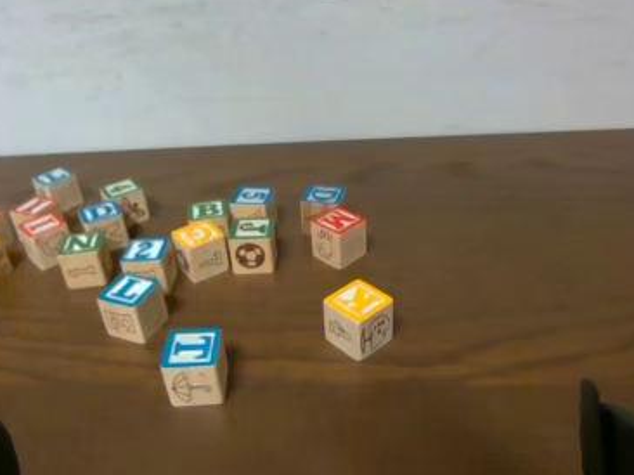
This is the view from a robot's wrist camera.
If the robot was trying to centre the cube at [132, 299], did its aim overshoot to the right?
yes

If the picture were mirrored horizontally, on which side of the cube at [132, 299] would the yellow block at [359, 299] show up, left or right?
left

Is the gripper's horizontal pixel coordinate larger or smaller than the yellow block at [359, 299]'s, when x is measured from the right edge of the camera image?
larger

